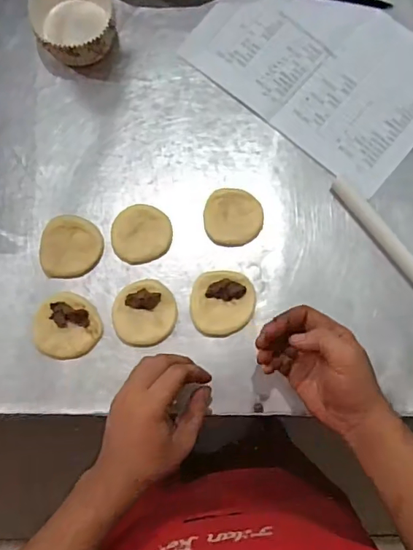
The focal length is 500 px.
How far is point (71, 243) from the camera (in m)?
0.558
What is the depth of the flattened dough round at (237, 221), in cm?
57.9
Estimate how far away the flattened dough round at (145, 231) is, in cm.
57.0
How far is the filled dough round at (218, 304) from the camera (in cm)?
56.2
